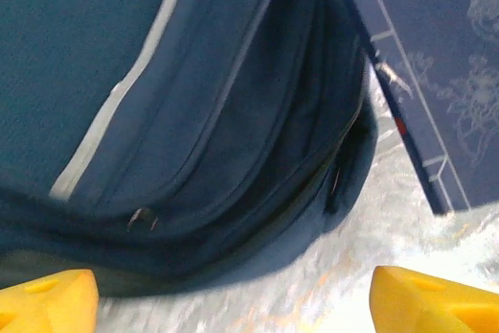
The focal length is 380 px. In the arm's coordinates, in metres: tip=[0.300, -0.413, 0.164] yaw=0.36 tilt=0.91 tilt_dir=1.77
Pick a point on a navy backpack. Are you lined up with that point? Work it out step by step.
Navy backpack: pixel (144, 108)
Where the gripper would land if it went straight down: (179, 306)
Offset right in the image ≈ -0.029 m
Offset up in the image ≈ 0.089 m
Image right, in the arm's axes = (cos(yaw), sin(yaw)) = (cos(0.36), sin(0.36)) = (0.936, 0.352)
Image up, in the arm's axes = (-sin(yaw), cos(yaw)) = (-0.352, 0.936)
Move = offset right · image right + offset up · image up = -0.029 · (0.936, 0.352) + 0.089 · (-0.352, 0.936) = (-0.058, 0.073) m
Target = tip + move = (0.300, -0.413) + (-0.058, 0.073) = (0.242, -0.340) m
Distance to move = √((-0.058)² + 0.073²) = 0.093 m
Lined up (within 0.02 m)? 0.093 ≥ 0.02, so no
